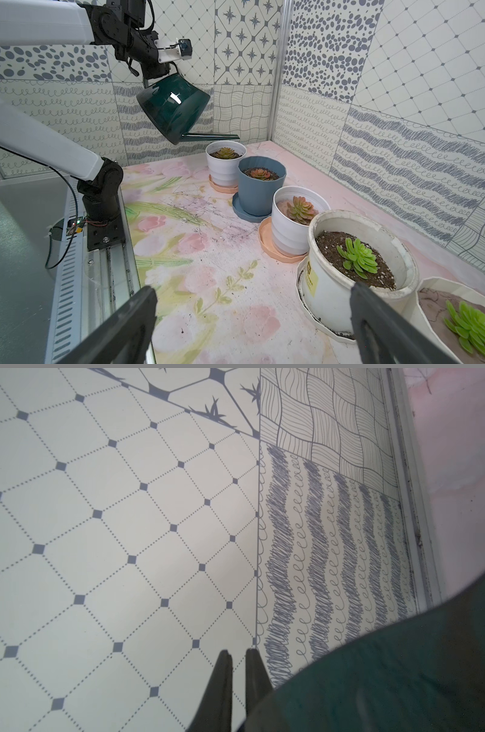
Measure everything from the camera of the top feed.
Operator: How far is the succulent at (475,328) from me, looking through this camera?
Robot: About 0.262 m
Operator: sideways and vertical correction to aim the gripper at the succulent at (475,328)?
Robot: 0.288 m to the right; 0.191 m down
